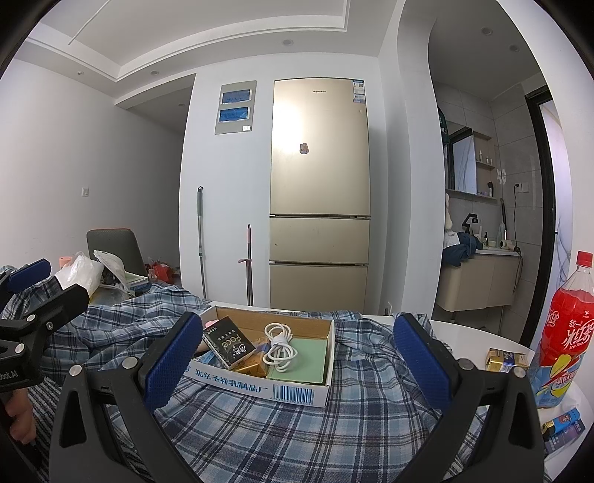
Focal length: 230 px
The image puts the spot at <382, 265> at a depth of 165.0 cm.
The image puts the spot at <299, 376> at a depth of 25.2 cm.
The image puts the spot at <379, 94> at a depth of 146.4 cm.
The image puts the spot at <325, 228> at a depth of 114.6 cm.
The image puts the spot at <459, 319> at a depth of 156.0 cm.
The image puts the spot at <426, 174> at a depth of 111.3 cm.
